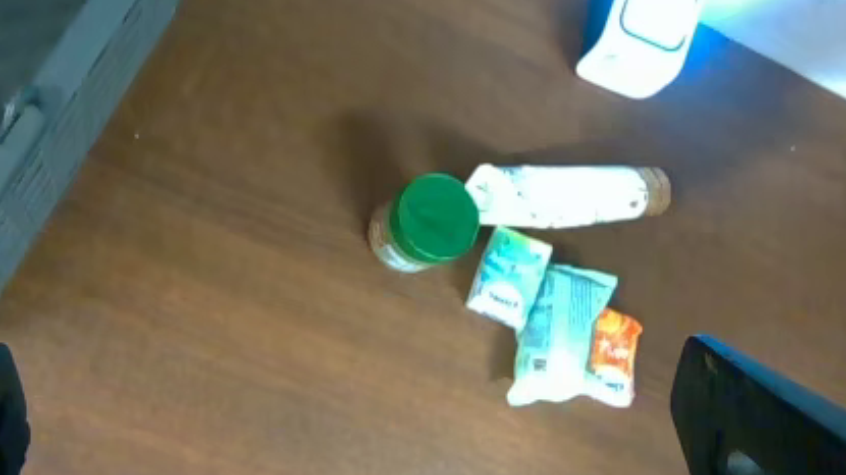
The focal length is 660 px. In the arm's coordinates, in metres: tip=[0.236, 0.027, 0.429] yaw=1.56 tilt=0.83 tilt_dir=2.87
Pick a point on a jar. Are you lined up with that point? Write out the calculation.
Jar: at (425, 223)
Going straight down, the gripper lands at: (193, 377)
Offset right in the picture ~ 0.159 m
Offset up in the picture ~ 0.111 m
Picture right, in the arm's axes = (cos(yaw), sin(yaw)) = (cos(1.56), sin(1.56)) = (0.011, 1.000)
Picture up, in the arm's axes = (-sin(yaw), cos(yaw)) = (-1.000, 0.011)
Move = offset right * picture right + offset up * picture up = 0.159 * (0.011, 1.000) + 0.111 * (-1.000, 0.011) = (-0.109, 0.160) m
Goal = tip + move = (0.236, 0.027) + (-0.109, 0.160) = (0.127, 0.187) m
Length of the move = sqrt((-0.109)**2 + 0.160**2) = 0.194 m
Lined up (within 0.02 m)? 0.194 >= 0.02, so no
